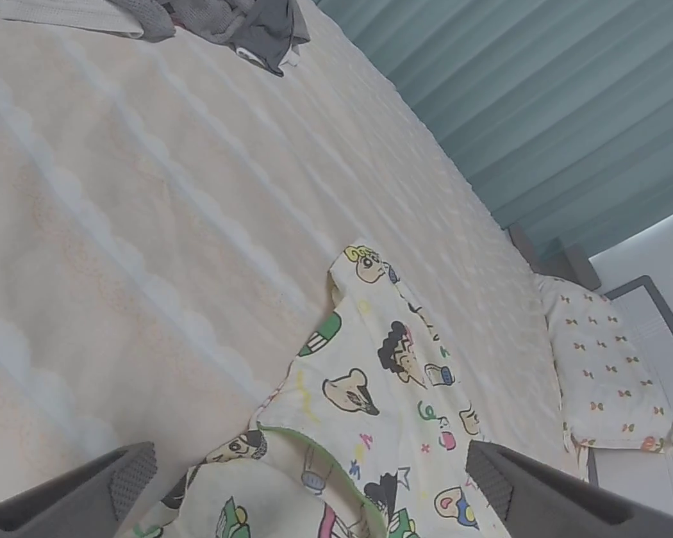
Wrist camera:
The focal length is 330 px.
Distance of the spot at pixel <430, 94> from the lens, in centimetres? approx. 124.7 centimetres
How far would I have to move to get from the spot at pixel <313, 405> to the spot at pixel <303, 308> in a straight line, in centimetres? approx. 7.8 centimetres
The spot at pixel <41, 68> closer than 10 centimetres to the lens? no
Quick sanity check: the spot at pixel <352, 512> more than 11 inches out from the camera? no
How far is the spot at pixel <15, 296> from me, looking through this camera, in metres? approx. 0.109 metres
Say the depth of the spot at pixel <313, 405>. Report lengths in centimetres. approx. 18.1 centimetres
